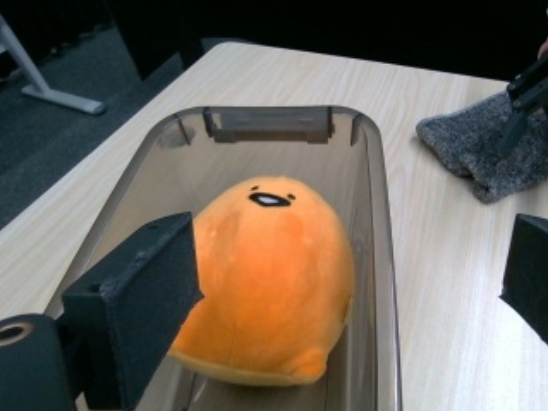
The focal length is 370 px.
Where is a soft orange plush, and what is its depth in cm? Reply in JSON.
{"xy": [263, 325], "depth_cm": 20.4}
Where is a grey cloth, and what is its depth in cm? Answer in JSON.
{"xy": [461, 134], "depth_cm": 40.9}
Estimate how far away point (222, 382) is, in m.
0.273
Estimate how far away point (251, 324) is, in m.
0.203
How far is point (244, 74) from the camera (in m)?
0.560
